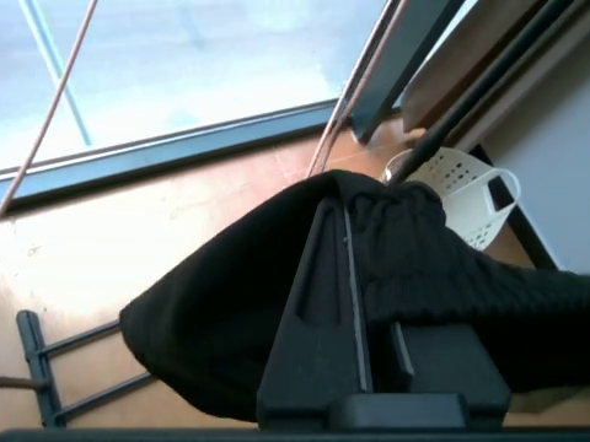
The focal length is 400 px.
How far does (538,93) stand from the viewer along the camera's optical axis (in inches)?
51.17

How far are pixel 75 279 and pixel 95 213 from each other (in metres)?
0.218

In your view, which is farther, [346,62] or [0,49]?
[346,62]

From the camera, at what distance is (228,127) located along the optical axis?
150.6cm

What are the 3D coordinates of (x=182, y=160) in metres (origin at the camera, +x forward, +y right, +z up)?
(1.427, -0.384, 0.210)

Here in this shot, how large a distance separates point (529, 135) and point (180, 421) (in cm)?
148.4

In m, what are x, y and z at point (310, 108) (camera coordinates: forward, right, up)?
(1.628, 0.064, 0.453)

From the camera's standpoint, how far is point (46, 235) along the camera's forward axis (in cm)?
128.1

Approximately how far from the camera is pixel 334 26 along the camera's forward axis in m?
1.307

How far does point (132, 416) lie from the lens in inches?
44.05

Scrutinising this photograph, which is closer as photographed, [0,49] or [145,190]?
[0,49]

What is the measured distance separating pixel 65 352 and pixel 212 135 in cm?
81.3

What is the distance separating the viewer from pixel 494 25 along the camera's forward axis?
3.541 ft

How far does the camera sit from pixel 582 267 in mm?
1381

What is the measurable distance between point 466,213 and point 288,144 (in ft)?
2.338

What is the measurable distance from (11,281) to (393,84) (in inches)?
51.22

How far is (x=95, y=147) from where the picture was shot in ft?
4.529

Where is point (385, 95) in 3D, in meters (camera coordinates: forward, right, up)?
(1.386, 0.316, 0.439)

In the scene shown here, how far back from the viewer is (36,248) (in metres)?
1.260

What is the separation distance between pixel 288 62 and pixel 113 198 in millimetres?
738
